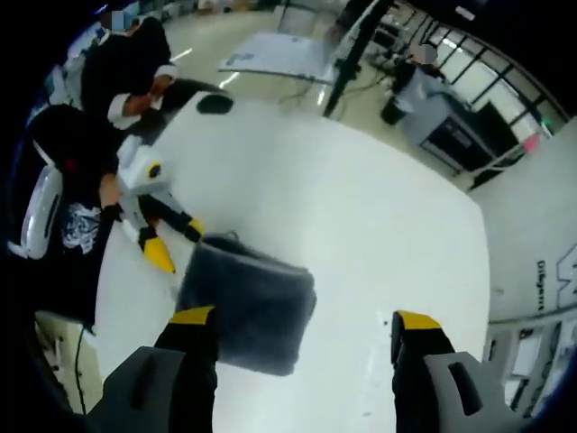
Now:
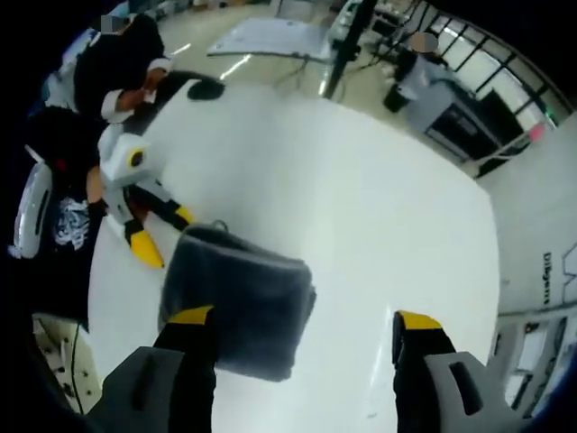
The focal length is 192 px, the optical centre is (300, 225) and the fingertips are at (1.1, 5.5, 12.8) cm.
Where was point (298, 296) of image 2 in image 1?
[301, 300]
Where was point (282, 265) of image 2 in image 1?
[287, 272]
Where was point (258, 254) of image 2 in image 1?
[266, 262]
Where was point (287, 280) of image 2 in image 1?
[291, 285]
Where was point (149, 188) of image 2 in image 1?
[163, 199]
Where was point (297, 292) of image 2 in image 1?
[301, 296]
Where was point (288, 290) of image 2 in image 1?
[292, 294]
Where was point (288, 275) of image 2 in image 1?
[292, 281]
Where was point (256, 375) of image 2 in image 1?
[260, 370]
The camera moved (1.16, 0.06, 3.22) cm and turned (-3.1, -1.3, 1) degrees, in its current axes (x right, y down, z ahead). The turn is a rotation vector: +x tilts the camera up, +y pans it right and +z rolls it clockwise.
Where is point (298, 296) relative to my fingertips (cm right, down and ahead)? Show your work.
Match in image 1: (301, 300)
Lens distortion: too large to triangulate
Estimated depth ≈ 20.5 cm
Right of the camera ≈ -0.2 cm
Down from the camera ≈ 8.0 cm
Offset = (right, down, depth) - fingertips = (-0.2, 8.0, 20.5) - (1.1, 5.5, 12.8) = (-1.3, 2.5, 7.7) cm
Between the fingers? no
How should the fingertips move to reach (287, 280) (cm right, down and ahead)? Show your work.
Match in image 1: (291, 285)
Lens distortion: too large to triangulate
Estimated depth ≈ 20.3 cm
Right of the camera ≈ -1.5 cm
Down from the camera ≈ 6.0 cm
Offset = (right, down, depth) - fingertips = (-1.5, 6.0, 20.3) - (1.1, 5.5, 12.8) = (-2.6, 0.5, 7.5) cm
Between the fingers? no
